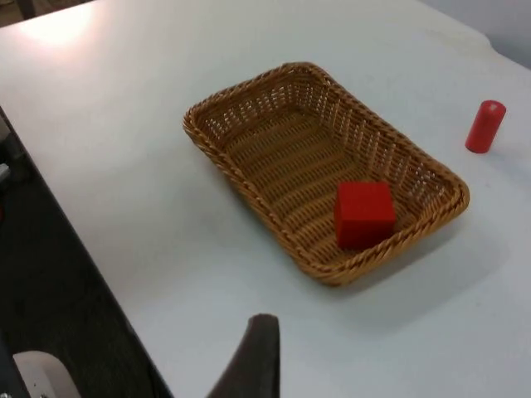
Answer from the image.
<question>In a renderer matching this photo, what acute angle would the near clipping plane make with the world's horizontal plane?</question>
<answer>44 deg</answer>
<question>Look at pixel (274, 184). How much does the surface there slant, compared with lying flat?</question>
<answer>1 deg</answer>
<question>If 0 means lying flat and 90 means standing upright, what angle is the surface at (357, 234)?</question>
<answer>87 deg</answer>
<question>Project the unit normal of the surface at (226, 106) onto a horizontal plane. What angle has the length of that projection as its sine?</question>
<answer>74 deg</answer>
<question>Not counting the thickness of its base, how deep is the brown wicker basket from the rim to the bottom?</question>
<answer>5cm</answer>
